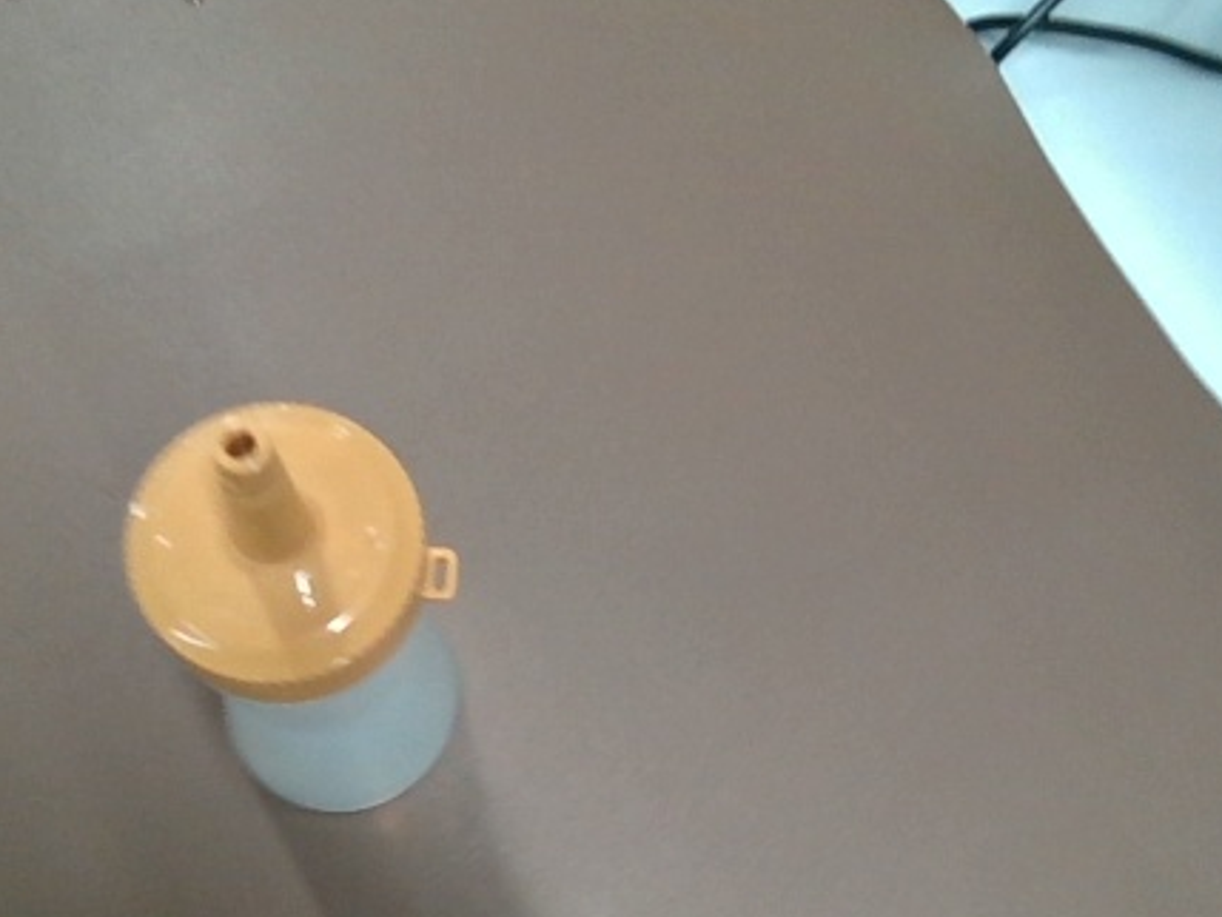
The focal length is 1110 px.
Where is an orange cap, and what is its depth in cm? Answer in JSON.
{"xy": [283, 565], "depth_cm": 19.1}
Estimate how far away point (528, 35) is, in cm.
42.4
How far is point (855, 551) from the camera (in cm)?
37.4
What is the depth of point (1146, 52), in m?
0.45
